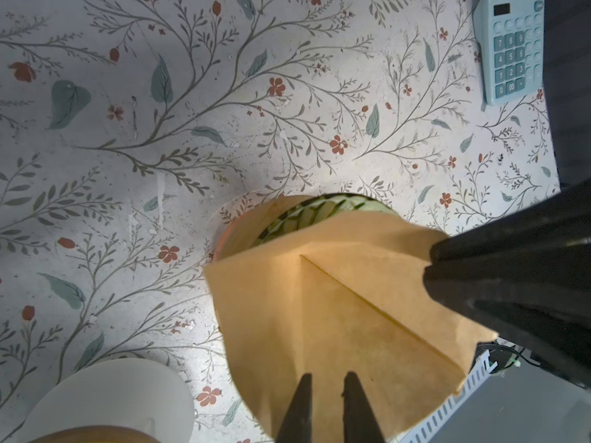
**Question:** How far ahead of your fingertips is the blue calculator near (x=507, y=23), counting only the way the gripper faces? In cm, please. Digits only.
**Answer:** 34

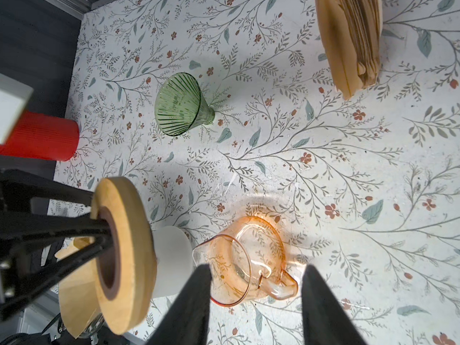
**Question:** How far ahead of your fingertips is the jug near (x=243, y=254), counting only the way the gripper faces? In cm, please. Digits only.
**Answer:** 20

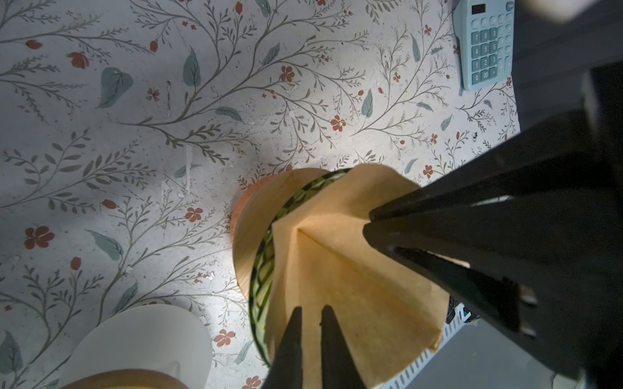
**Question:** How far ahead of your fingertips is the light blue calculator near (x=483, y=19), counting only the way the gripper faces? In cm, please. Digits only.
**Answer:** 32

